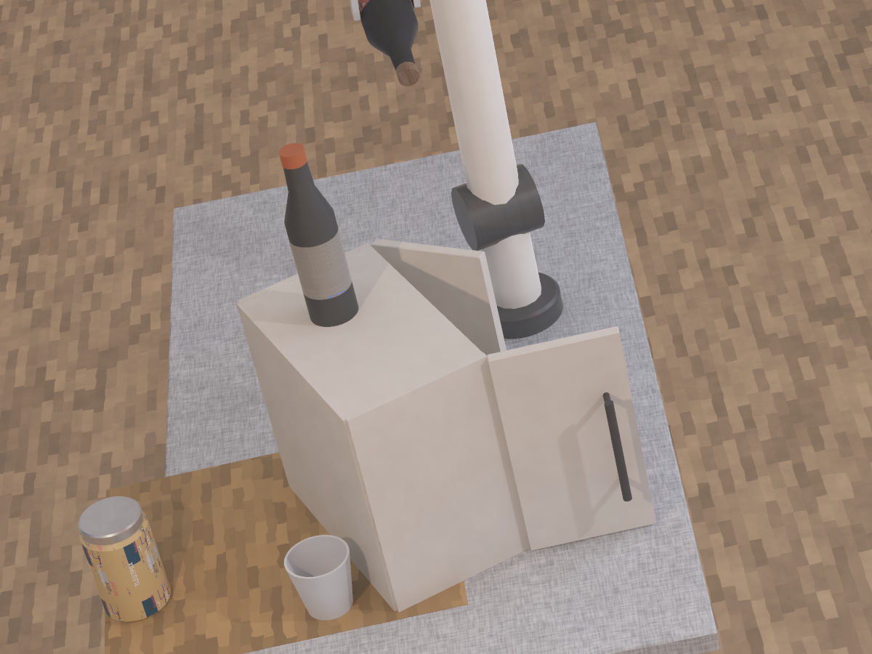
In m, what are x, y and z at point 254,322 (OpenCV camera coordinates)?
(-0.219, -0.006, 3.184)

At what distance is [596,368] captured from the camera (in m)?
3.043

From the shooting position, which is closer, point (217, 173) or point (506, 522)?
point (506, 522)

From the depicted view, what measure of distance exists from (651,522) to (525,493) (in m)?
0.163

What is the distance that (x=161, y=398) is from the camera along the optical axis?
5.164 metres

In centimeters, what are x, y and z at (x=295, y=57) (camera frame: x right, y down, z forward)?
(-33.2, -63.8, 622.5)

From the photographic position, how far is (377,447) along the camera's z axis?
3.015m

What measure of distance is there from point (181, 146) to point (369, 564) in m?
2.945

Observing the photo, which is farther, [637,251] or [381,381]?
[637,251]

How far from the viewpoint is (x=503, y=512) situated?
10.318 ft

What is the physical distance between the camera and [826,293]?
5.014 meters

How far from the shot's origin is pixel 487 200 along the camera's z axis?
3.458m

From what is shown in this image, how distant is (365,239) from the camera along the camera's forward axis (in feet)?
12.604

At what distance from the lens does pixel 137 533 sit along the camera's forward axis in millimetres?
3164

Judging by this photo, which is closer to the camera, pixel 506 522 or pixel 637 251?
pixel 506 522

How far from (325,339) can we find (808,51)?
9.456ft

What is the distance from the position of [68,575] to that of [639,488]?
6.127ft
